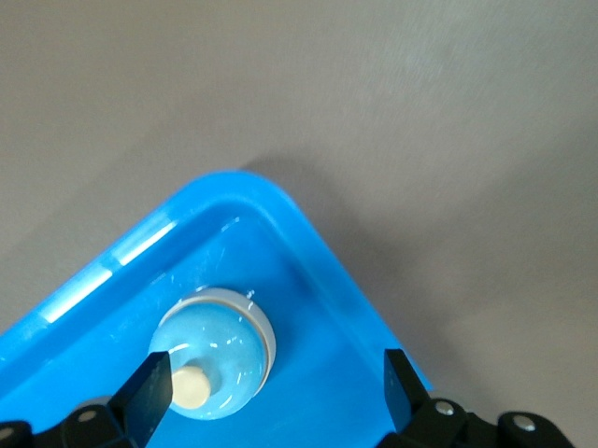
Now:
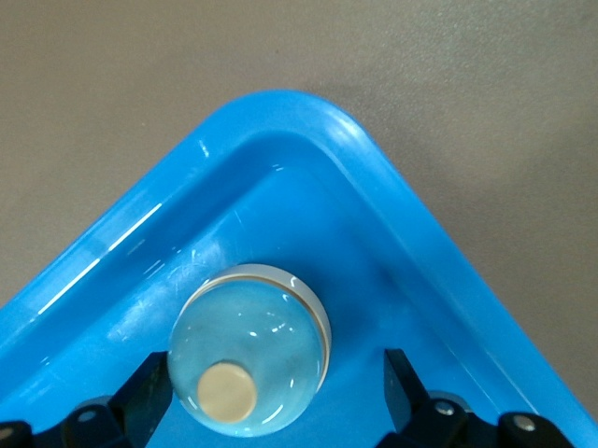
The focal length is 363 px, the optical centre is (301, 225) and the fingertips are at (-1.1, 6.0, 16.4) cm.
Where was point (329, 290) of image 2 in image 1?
[273, 309]
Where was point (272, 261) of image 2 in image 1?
[231, 285]
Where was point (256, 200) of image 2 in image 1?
[221, 240]
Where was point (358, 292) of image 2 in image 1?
[294, 311]
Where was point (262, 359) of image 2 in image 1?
[217, 363]
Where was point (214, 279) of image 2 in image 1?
[188, 299]
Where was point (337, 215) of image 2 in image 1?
[280, 253]
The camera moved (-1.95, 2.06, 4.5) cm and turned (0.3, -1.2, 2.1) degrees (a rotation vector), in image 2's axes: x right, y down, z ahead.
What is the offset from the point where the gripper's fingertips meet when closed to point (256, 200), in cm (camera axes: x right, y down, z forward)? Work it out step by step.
In image 1: (221, 240)
Lens distortion: small
Corrected for the turn = (221, 240) rotated by (-0.3, 1.2, -2.1) degrees = (230, 245)
Disparity in y = 245 - 200 = 45 px
Pixels from centre = 245 - 225 = 20 px
Depth = (focal length × move down - pixels from centre × move ahead) / disparity = (363 × 2.06 - 20 × 4.5) / 45 = (747.78 - 90) / 45 = 657.78 / 45 = 14.6 cm
Right of the camera = (x - centre x) × depth / focal length = (256 - 301) × 14.6 / 363 = -1.8 cm
Down from the camera = (y - centre y) × depth / focal length = (200 - 225) × 14.6 / 363 = -1.0 cm
Offset = (right, down, depth) - fingertips = (-1.8, -1.0, 14.6) - (-1.1, 6.0, 16.4) = (-0.7, -7.0, -1.8) cm
If I closed now, would that point be between the fingertips? no
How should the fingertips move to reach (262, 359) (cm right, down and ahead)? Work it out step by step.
In image 1: (217, 363)
Lens distortion: small
Corrected for the turn = (217, 363) rotated by (-0.3, 1.2, -2.1) degrees = (230, 367)
Disparity in x = 230 - 262 = -32 px
Pixels from centre = 230 - 301 = -71 px
Depth = (focal length × move right - pixels from centre × move ahead) / disparity = (363 × (-1.95) - (-71) × 4.5) / (-32) = (-707.85 - (-319.5)) / (-32) = -388.35 / (-32) = 12.1 cm
Right of the camera = (x - centre x) × depth / focal length = (262 - 301) × 12.1 / 363 = -1.3 cm
Down from the camera = (y - centre y) × depth / focal length = (359 - 225) × 12.1 / 363 = 4.5 cm
Offset = (right, down, depth) - fingertips = (-1.3, 4.5, 12.1) - (-1.1, 6.0, 16.4) = (-0.2, -1.5, -4.3) cm
If I closed now, would that point be between the fingertips? no
